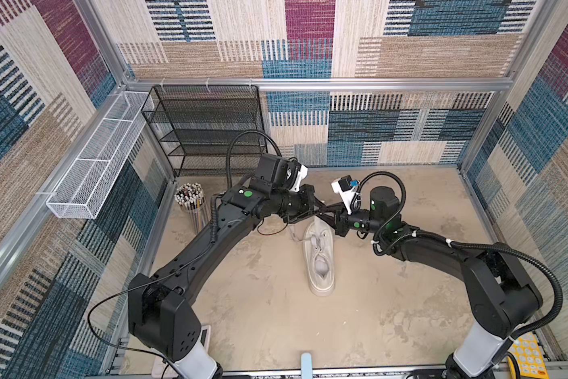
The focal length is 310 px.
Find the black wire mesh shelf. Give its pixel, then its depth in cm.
(196, 127), 109.9 cm
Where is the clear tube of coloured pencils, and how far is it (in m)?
(186, 195), 0.906 m
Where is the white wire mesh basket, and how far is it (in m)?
(85, 184), 0.730 m
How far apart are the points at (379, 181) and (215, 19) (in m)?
0.611
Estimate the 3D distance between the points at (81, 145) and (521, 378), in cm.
119.8
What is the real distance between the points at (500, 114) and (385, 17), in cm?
53.0
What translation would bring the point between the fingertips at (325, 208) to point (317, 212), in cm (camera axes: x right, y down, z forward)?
-2.0, 1.0, -4.2
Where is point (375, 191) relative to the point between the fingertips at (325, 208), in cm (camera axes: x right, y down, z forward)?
11.6, -4.0, -5.4
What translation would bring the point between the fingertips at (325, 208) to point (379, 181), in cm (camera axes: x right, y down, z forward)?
13.0, -6.6, -4.3
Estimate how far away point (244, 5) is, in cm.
79.2
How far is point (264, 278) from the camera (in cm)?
93.8
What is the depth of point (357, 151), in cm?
121.4
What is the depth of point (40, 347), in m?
0.653
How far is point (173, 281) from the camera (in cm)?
45.3
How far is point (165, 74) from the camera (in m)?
0.940
